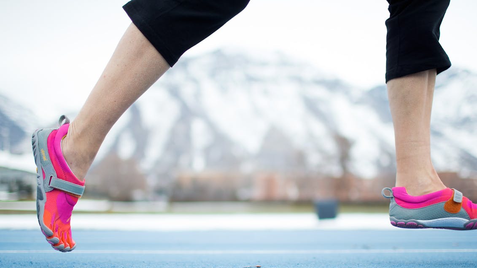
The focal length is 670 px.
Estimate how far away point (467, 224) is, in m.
1.278
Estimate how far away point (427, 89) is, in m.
1.359
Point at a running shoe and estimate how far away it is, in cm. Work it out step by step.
Position in the image: (55, 186)
Opposite edges: (60, 117), (62, 251)
Span in the image = √((62 − 60)² + (251 − 117)²) = 134 px
Real span ≈ 24.2 cm
Distance from the camera = focal length × real span / span in the image = 670 × 24.2 / 134 = 121.0 cm
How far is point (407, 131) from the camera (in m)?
1.337
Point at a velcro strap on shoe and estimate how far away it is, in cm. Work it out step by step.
Position in the image: (66, 186)
Opposite edges: (49, 181), (84, 191)
Span in the image = √((84 − 49)² + (191 − 181)²) = 36 px
Real span ≈ 6.4 cm
Distance from the camera = focal length × real span / span in the image = 670 × 6.4 / 36 = 119.1 cm
